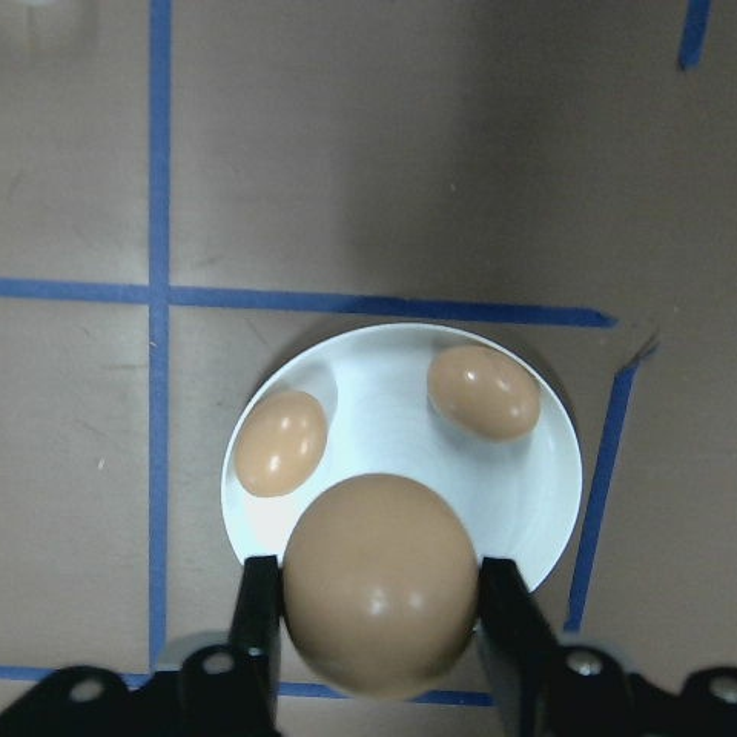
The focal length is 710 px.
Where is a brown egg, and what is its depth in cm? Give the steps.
Pixel: (378, 585)
Opposite edges: (372, 696), (386, 475)
Apparent span = √((386 - 372)² + (696 - 475)²) = 221 px
Real span ≈ 4.5 cm
Distance from the camera = focal length · real span / apparent span = 710 · 4.5 / 221 = 14.5 cm
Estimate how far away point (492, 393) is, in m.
0.312
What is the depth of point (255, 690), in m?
0.104
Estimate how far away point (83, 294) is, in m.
0.330
